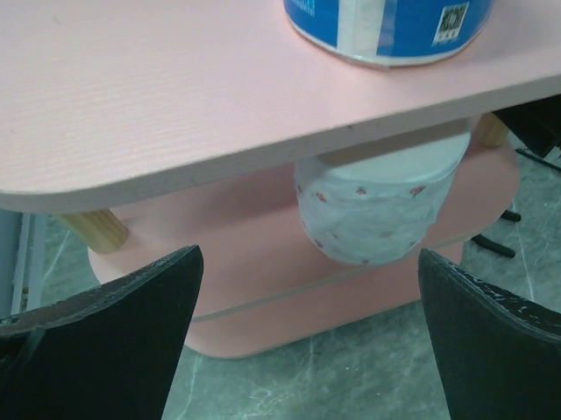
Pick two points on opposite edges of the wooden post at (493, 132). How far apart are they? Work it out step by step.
Real size ≈ 3.1 cm
Opposite edges: (478, 122), (505, 140)
Size in pixels = √((505 - 478)² + (140 - 122)²) = 32 px
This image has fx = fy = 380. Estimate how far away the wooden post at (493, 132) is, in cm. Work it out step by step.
Depth = focal length · real size / size in pixels = 380 · 3.1 / 32 = 36.8 cm
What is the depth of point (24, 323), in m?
0.076
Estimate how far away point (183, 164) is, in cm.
14.6
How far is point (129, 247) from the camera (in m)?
0.303
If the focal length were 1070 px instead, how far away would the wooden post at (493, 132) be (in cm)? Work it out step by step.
Depth = focal length · real size / size in pixels = 1070 · 3.1 / 32 = 103.7 cm
